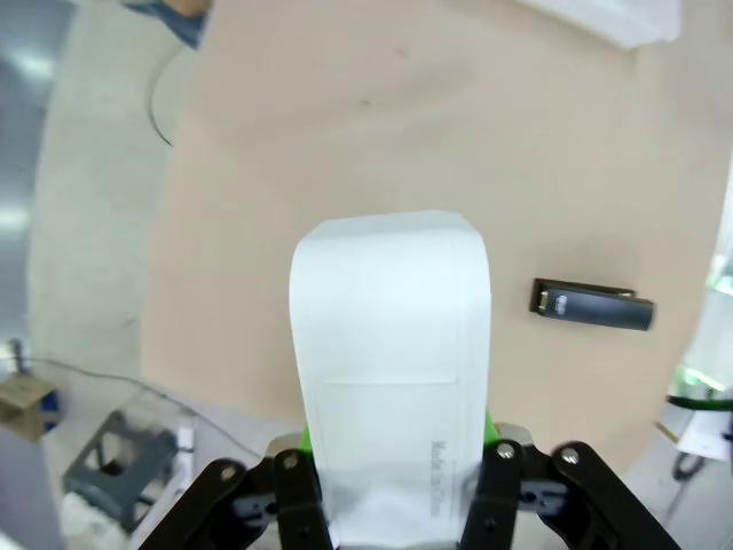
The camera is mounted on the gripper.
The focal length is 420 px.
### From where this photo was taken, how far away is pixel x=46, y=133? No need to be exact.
From the lens, pixel x=46, y=133 is about 117 cm away.

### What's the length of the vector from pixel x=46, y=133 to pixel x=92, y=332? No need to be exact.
Pixel x=92, y=332 lies at a distance from pixel x=46, y=133 of about 79 cm.

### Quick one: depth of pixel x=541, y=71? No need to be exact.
Pixel x=541, y=71 sits 33 cm from the camera.

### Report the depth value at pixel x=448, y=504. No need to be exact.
The range from the camera to pixel x=448, y=504 is 10 cm.

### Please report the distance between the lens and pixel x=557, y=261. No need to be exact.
The z-distance from the camera to pixel x=557, y=261 is 37 cm.

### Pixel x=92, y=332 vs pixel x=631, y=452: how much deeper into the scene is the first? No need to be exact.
The depth of pixel x=92, y=332 exceeds that of pixel x=631, y=452 by 93 cm.

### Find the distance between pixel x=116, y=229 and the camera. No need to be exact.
The range from the camera to pixel x=116, y=229 is 125 cm.

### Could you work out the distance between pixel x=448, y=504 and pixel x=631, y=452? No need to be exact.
Pixel x=631, y=452 lies at a distance from pixel x=448, y=504 of about 46 cm.

